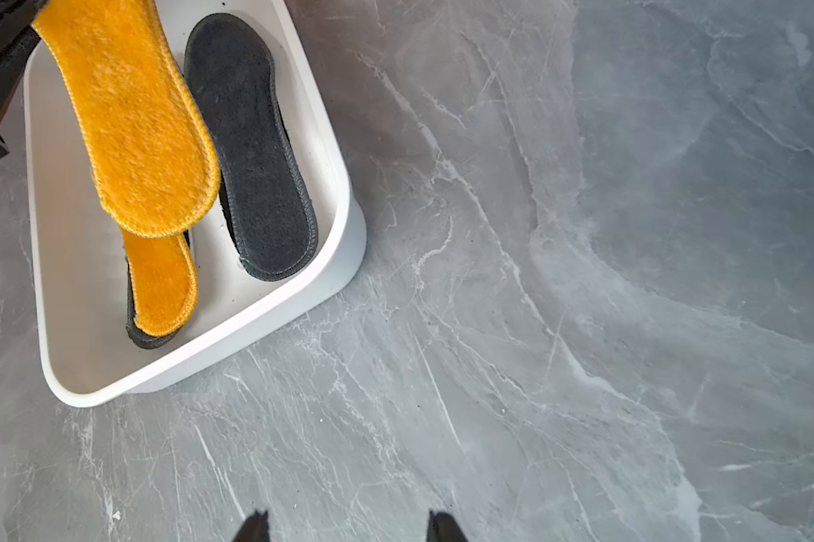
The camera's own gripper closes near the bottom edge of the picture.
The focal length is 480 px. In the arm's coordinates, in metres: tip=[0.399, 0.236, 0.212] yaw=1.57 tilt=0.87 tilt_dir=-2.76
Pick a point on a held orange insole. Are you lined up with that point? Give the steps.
Held orange insole: at (107, 50)
Going straight down, the gripper lands at: (493, 478)
Error right in the image ≈ -0.159 m
Error up in the image ≈ 0.199 m
Image right, in the arm's axes = (cos(yaw), sin(yaw)) = (cos(1.57), sin(1.57)) = (0.001, 1.000)
Image up, in the arm's axes = (-sin(yaw), cos(yaw)) = (-1.000, 0.001)
Move = error right × image right + error up × image up = -0.159 × (0.001, 1.000) + 0.199 × (-1.000, 0.001) = (-0.199, -0.159) m
Goal = tip + move = (0.399, 0.236) + (-0.199, -0.159) = (0.200, 0.077) m
Distance to move = √((-0.199)² + (-0.159)²) = 0.255 m
Lined up (within 0.02 m)? 0.255 ≥ 0.02, so no
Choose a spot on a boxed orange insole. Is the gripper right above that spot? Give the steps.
Boxed orange insole: at (164, 278)
Going straight down, the gripper lands at: (493, 478)
Error right in the image ≈ -0.224 m
Error up in the image ≈ 0.124 m
Image right, in the arm's axes = (cos(yaw), sin(yaw)) = (cos(1.57), sin(1.57)) = (0.001, 1.000)
Image up, in the arm's axes = (-sin(yaw), cos(yaw)) = (-1.000, 0.001)
Move = error right × image right + error up × image up = -0.224 × (0.001, 1.000) + 0.124 × (-1.000, 0.001) = (-0.124, -0.224) m
Goal = tip + move = (0.399, 0.236) + (-0.124, -0.224) = (0.275, 0.012) m
Distance to move = √((-0.124)² + (-0.224)²) = 0.256 m
Lined up (within 0.02 m)? 0.256 ≥ 0.02, so no
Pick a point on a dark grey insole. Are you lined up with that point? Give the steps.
Dark grey insole: at (253, 147)
Going straight down, the gripper lands at: (493, 478)
Error right in the image ≈ -0.158 m
Error up in the image ≈ 0.219 m
Image right, in the arm's axes = (cos(yaw), sin(yaw)) = (cos(1.57), sin(1.57)) = (0.001, 1.000)
Image up, in the arm's axes = (-sin(yaw), cos(yaw)) = (-1.000, 0.001)
Move = error right × image right + error up × image up = -0.158 × (0.001, 1.000) + 0.219 × (-1.000, 0.001) = (-0.219, -0.158) m
Goal = tip + move = (0.399, 0.236) + (-0.219, -0.158) = (0.180, 0.078) m
Distance to move = √((-0.219)² + (-0.158)²) = 0.270 m
Lined up (within 0.02 m)? 0.270 ≥ 0.02, so no
